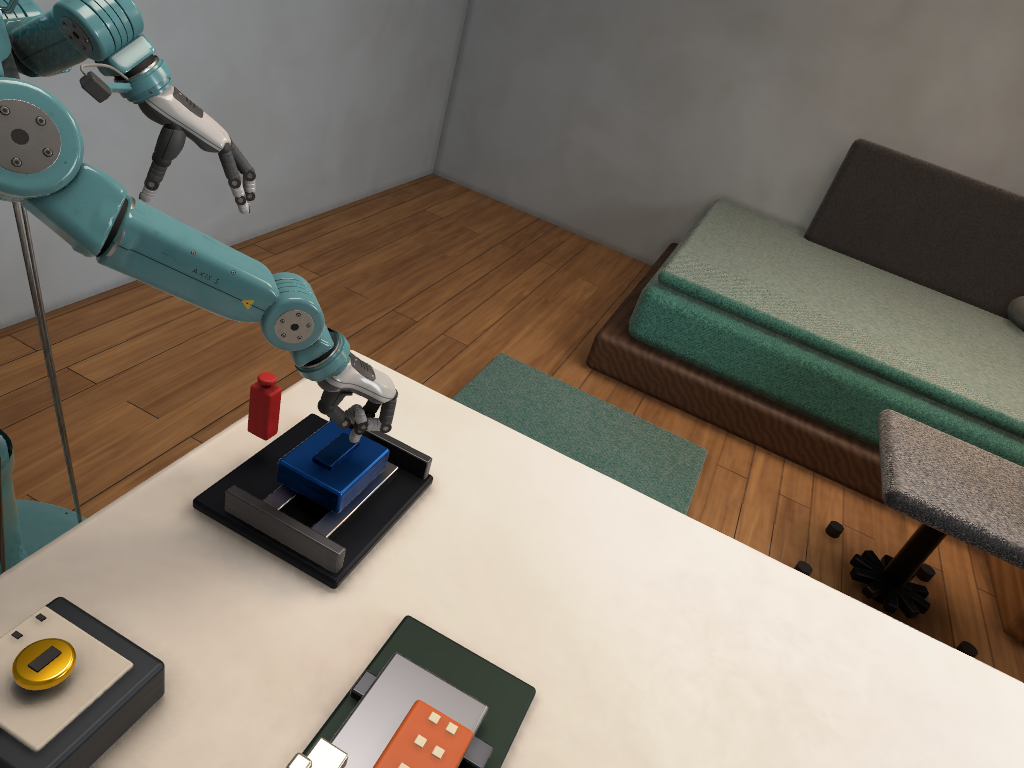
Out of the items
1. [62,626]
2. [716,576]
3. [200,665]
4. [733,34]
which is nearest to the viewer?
[62,626]

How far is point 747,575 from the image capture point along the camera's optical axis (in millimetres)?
1097

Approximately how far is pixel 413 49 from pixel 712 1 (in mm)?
1517

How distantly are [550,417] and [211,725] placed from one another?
1.952 m

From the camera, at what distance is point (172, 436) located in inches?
80.45

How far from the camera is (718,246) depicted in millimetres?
3188

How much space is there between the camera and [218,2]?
2433 mm

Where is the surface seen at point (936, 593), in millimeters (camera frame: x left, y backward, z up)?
(-1424, -2384, -703)

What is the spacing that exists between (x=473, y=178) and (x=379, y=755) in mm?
4067

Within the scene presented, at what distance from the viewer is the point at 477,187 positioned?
442.6 centimetres

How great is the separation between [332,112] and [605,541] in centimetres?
283.9

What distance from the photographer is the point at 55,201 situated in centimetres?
59.8

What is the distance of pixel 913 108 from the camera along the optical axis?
3.367m

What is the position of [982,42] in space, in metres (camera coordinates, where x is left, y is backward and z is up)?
(-2.096, -3.165, 1.521)

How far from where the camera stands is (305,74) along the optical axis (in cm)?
300.0

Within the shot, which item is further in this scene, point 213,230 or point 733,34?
point 733,34

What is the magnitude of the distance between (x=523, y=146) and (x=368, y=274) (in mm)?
1551

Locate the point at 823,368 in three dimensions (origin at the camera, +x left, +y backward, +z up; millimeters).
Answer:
(-1156, -2637, 58)

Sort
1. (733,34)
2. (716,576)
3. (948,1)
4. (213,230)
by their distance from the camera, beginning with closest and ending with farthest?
(716,576) < (213,230) < (948,1) < (733,34)

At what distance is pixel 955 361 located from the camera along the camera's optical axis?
2793mm

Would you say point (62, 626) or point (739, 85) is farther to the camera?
point (739, 85)

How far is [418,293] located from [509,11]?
6.103 ft
